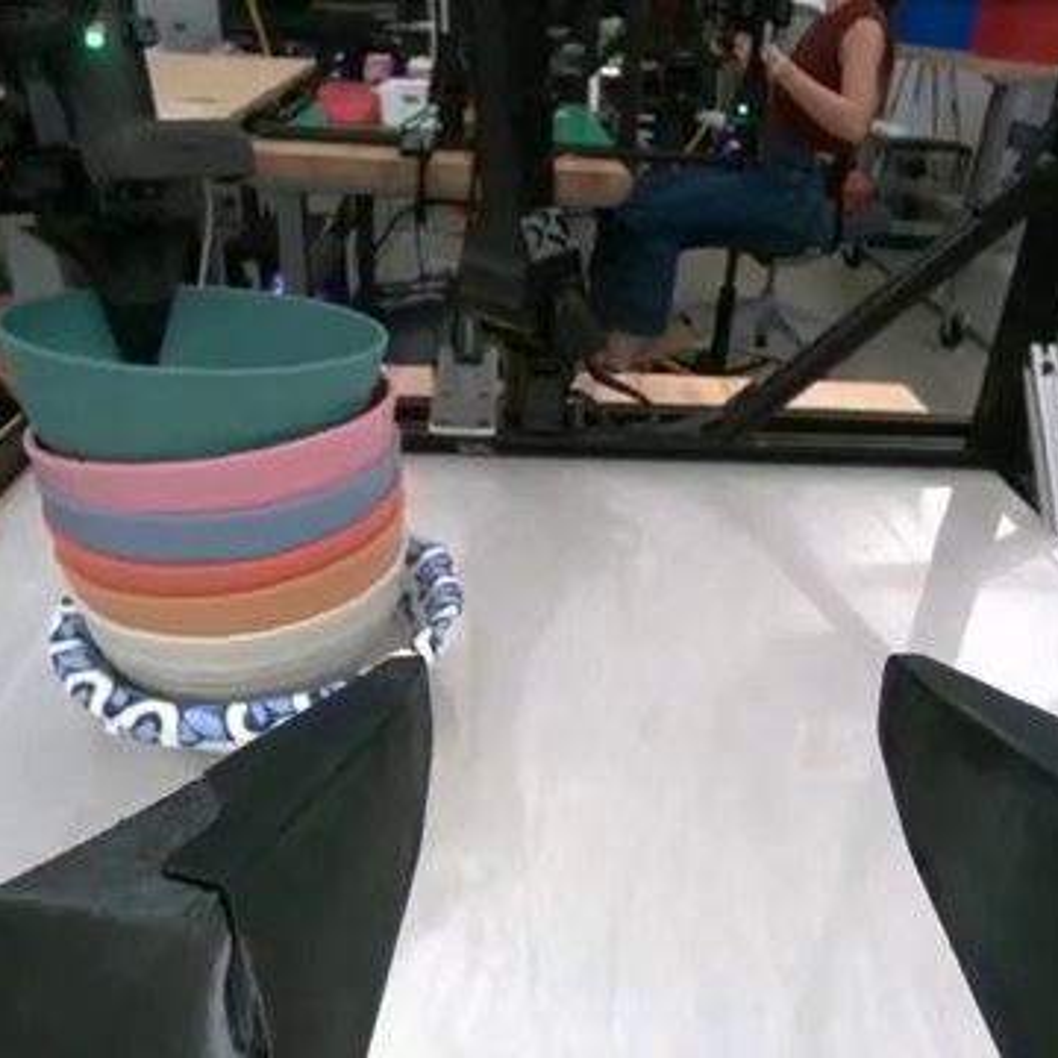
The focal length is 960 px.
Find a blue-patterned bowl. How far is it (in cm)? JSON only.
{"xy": [183, 724], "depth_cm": 41.1}
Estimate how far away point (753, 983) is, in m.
0.38
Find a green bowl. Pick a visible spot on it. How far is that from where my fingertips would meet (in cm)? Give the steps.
Where the fingertips would meet: at (656, 705), depth ≈ 11.0 cm
Green bowl: at (110, 421), depth ≈ 35.5 cm
Ahead = object depth - fingertip depth = 35.5 - 11.0 = 24.5 cm
Right of the fingertips ≈ -18.2 cm
Down from the fingertips ≈ -6.3 cm
Straight-line distance = sqrt(ahead^2 + right^2 + down^2) = sqrt(24.5^2 + (-18.2)^2 + (-6.3)^2) = 31.2 cm
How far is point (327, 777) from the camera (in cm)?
7.5
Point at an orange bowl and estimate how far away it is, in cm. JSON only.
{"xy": [268, 606], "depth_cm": 39.7}
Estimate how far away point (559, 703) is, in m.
0.53
